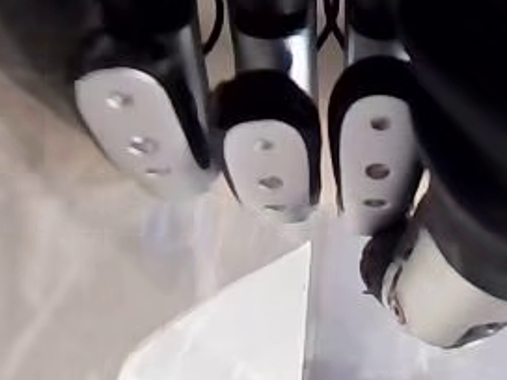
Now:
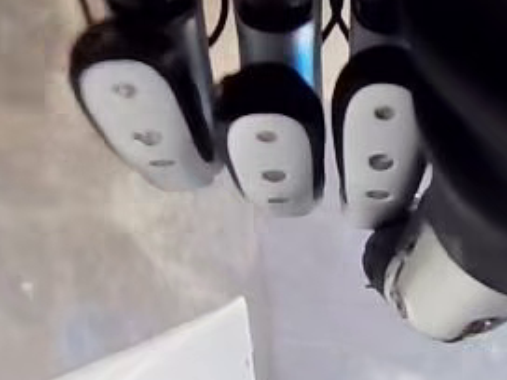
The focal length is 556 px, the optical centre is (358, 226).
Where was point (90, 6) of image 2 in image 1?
hidden
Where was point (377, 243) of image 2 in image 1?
on the gripper
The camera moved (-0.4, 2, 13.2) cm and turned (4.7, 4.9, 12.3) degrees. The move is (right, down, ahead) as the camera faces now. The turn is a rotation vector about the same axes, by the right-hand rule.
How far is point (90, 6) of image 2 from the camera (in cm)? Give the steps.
Same point in image 1: hidden, so can't triangulate
Estimated depth ~ 18.5 cm
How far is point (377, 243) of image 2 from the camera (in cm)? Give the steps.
Same point in image 1: it moves with the camera, so can't triangulate
Estimated depth ~ 12.0 cm
